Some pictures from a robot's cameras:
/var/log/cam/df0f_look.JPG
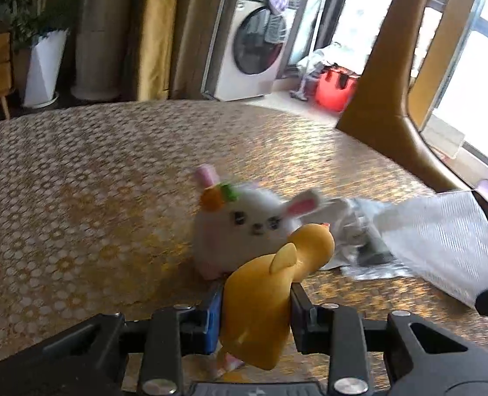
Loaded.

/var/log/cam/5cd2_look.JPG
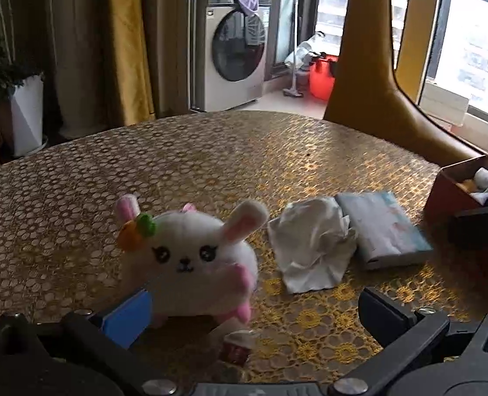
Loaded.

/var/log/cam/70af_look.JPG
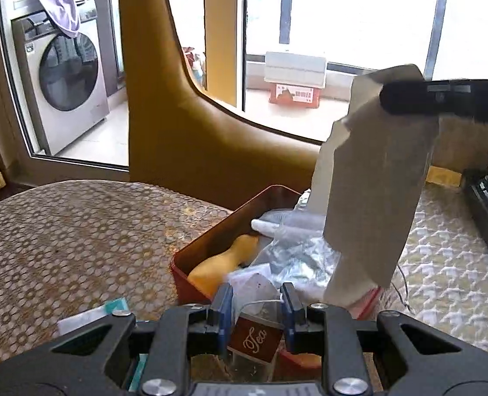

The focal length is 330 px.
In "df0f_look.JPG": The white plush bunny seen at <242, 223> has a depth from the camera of twenty-nine centimetres.
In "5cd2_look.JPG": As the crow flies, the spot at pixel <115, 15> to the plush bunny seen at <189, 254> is one hundred forty-seven centimetres.
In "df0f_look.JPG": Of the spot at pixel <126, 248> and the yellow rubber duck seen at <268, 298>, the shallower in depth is the yellow rubber duck seen at <268, 298>.
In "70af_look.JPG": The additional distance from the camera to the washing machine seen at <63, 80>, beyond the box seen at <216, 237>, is one hundred nineteen centimetres.
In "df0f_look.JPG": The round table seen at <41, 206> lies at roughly thirty-four centimetres from the camera.
